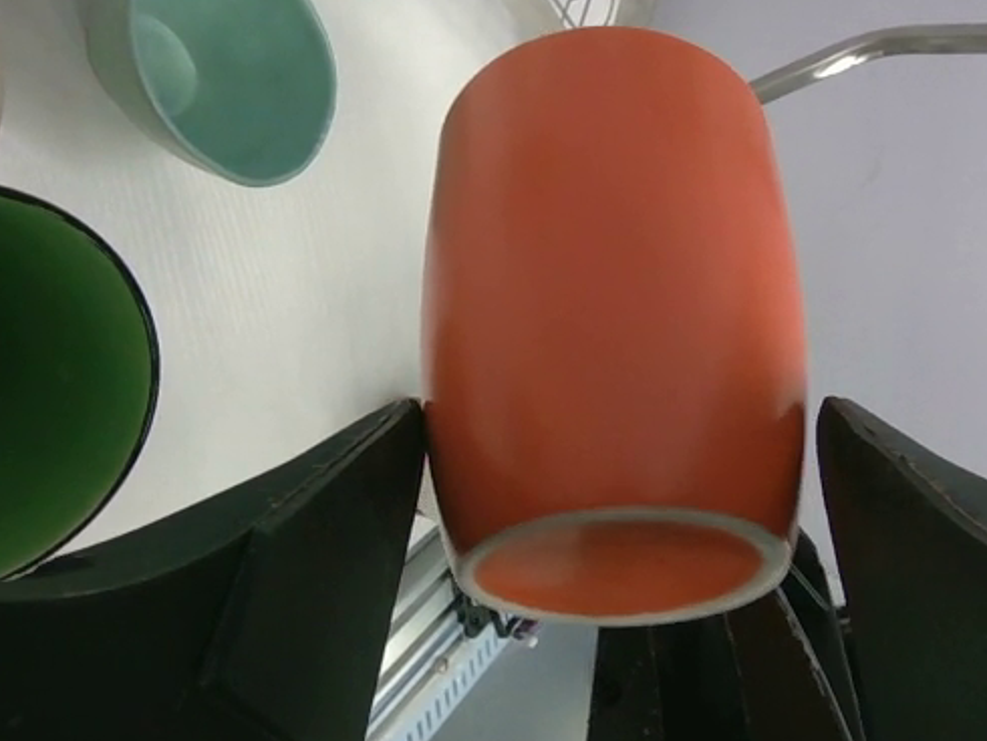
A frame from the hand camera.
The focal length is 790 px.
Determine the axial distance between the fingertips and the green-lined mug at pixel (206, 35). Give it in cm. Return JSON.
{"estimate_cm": 21.8}
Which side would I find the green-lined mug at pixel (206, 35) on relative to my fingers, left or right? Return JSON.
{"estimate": "left"}
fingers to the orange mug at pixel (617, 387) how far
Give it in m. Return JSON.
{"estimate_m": 0.029}
